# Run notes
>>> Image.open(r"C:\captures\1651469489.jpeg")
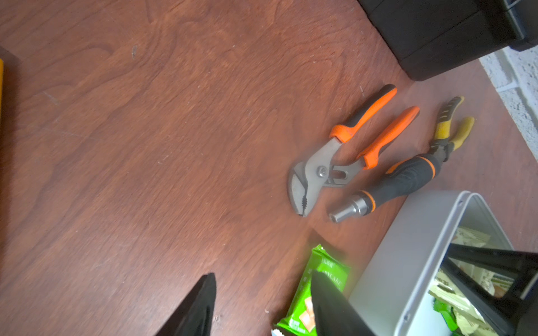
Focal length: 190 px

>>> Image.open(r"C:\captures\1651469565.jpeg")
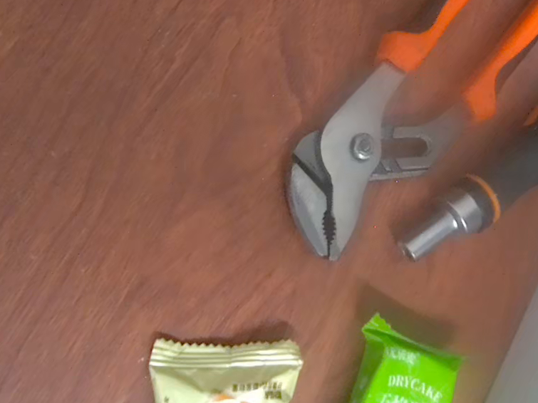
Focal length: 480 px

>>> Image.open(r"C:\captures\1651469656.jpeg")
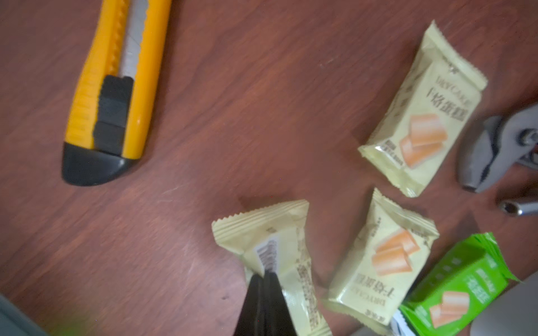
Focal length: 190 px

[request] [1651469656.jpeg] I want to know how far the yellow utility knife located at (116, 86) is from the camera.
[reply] I'd estimate 3.5 inches.
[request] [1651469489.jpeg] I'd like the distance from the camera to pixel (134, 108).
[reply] Roughly 5.7 inches.
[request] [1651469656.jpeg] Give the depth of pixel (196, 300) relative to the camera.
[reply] Looks like 4.9 inches.
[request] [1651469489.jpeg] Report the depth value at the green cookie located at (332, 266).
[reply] 7.0 inches from the camera.
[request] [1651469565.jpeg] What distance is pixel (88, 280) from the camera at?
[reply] 7.3 inches or so.
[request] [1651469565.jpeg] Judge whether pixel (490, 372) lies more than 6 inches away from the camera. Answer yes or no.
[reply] yes
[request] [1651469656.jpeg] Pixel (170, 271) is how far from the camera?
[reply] About 4.7 inches from the camera.
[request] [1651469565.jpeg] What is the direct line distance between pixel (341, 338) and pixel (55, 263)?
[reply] Around 4.4 inches.
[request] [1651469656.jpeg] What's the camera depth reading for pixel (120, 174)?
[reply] I'd estimate 3.9 inches.
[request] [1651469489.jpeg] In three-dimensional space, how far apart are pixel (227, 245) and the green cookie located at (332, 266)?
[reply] Approximately 4.0 inches.
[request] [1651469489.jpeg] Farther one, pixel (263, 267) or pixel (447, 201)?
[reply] The more distant is pixel (447, 201).
